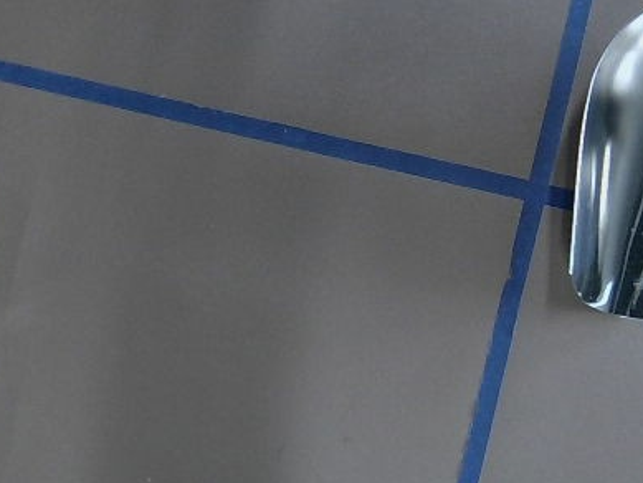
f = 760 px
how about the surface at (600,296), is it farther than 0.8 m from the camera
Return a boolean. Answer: false
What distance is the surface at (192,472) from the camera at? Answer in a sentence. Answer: The range from the camera to the surface at (192,472) is 0.371 m.
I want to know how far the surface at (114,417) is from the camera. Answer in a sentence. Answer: From the viewpoint of this photo, the surface at (114,417) is 0.374 m away.
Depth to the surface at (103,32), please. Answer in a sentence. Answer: From where the picture was taken, the surface at (103,32) is about 0.383 m away.
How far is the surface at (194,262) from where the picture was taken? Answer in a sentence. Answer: The distance from the camera to the surface at (194,262) is 0.376 m.
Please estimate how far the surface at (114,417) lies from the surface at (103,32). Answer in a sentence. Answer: The estimated distance from the surface at (103,32) to the surface at (114,417) is 0.189 m.
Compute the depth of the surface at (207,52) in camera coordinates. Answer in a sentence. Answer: Looking through the camera, the surface at (207,52) is about 0.381 m away.
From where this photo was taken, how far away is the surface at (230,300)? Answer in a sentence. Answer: From the lens, the surface at (230,300) is about 0.375 m away.
